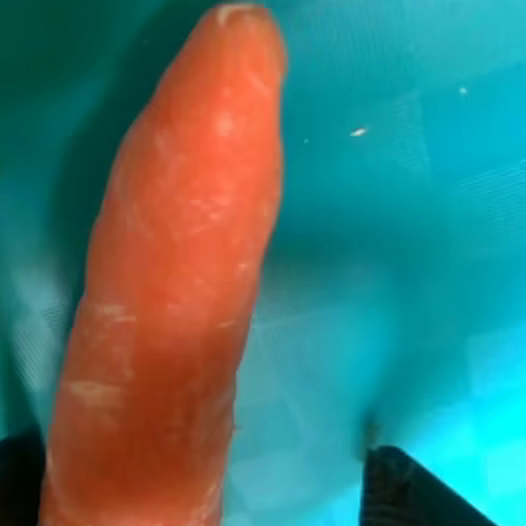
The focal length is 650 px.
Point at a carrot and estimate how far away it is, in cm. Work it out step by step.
Pixel: (141, 433)
Edges: (87, 292), (251, 319)
Span in the image = √((251 − 87)² + (319 − 292)²) = 166 px
Physical span ≈ 1.8 cm
Depth = focal length × physical span ÷ span in the image = 650 × 1.8 ÷ 166 = 7.0 cm
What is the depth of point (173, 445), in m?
0.071
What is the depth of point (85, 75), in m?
0.067
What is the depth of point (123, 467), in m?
0.071
